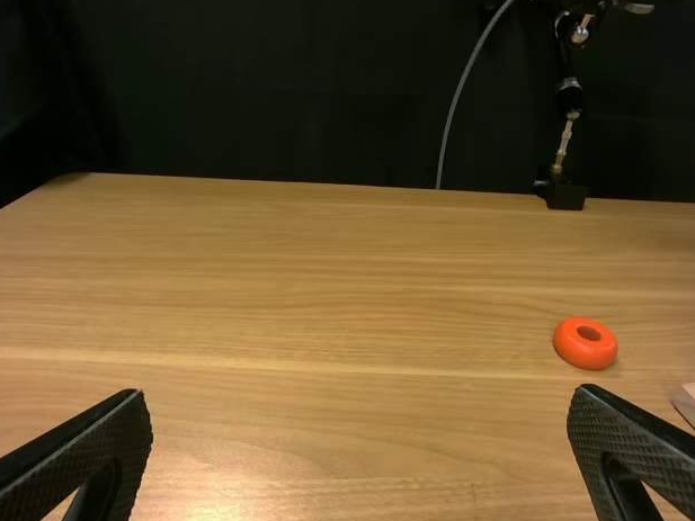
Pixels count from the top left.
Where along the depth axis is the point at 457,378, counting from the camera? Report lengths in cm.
30.6 cm
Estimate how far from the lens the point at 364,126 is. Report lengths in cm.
67.5 cm
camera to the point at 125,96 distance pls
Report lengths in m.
0.660 m
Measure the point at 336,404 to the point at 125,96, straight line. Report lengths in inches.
23.8 in
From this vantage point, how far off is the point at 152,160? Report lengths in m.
0.710 m
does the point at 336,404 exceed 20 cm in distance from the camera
yep
